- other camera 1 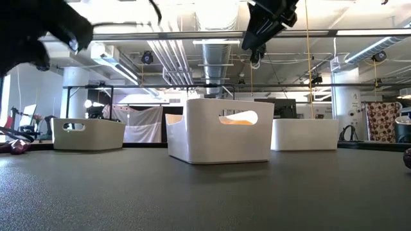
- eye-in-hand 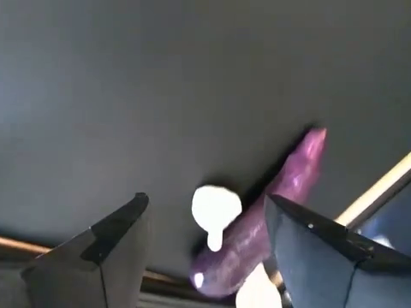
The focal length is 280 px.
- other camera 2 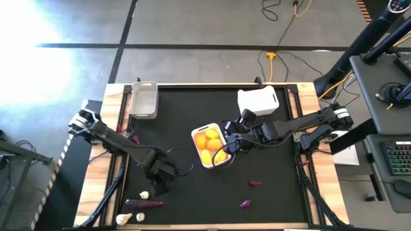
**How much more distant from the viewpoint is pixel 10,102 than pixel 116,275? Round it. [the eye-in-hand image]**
~3 inches

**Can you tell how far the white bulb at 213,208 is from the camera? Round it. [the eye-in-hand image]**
~8 inches

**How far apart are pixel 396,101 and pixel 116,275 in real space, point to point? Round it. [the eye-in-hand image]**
~8 inches

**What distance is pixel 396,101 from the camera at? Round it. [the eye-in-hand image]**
~8 inches

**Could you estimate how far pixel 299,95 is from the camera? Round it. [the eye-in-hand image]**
~7 inches

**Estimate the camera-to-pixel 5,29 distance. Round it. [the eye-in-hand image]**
~5 inches

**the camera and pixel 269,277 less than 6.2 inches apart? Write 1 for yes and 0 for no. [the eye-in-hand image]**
0

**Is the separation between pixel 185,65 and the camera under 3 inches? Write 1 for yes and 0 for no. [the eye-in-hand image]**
0

